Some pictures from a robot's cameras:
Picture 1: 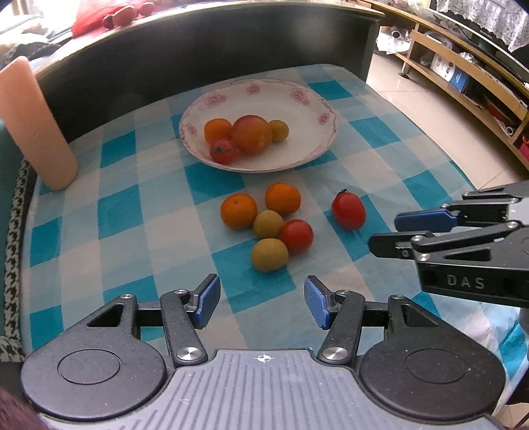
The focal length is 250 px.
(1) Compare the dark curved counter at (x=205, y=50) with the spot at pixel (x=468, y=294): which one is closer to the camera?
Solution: The spot at pixel (x=468, y=294)
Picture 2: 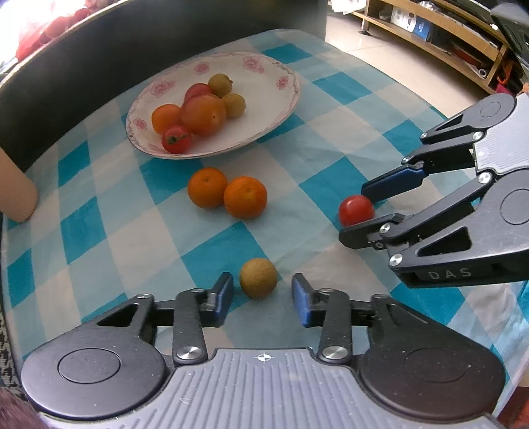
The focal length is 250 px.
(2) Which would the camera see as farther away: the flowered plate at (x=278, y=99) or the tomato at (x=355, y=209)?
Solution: The flowered plate
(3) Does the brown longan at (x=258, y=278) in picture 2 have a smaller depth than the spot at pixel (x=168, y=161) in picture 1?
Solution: Yep
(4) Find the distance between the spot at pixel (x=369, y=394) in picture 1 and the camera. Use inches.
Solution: 1.7 inches
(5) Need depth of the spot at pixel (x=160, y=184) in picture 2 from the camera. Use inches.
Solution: 8.5 inches
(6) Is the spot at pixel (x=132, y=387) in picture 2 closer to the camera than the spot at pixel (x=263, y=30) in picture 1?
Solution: Yep
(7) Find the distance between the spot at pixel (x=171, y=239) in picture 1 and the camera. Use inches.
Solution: 8.7 inches
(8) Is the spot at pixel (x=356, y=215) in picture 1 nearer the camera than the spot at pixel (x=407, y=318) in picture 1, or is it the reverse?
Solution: The spot at pixel (x=407, y=318) in picture 1
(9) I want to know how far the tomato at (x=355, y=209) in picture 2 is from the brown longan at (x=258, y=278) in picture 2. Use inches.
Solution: 3.3 inches
